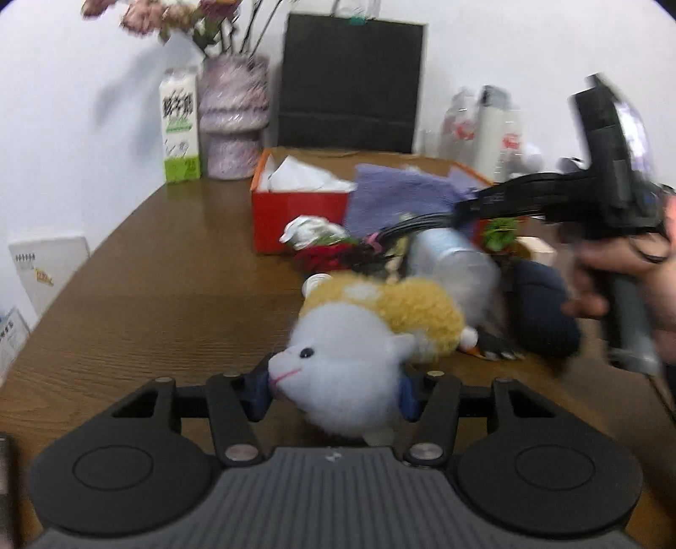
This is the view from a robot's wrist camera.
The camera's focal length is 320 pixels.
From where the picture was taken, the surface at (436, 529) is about 3.7 cm away.
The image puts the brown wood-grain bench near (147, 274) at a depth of 28.0 cm.
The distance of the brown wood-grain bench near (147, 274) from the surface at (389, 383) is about 27.3 cm.
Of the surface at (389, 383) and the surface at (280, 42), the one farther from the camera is the surface at (280, 42).
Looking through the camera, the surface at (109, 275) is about 27.5 cm away.
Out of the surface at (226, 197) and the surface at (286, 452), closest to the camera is the surface at (286, 452).
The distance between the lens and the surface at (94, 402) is 15.6 cm.
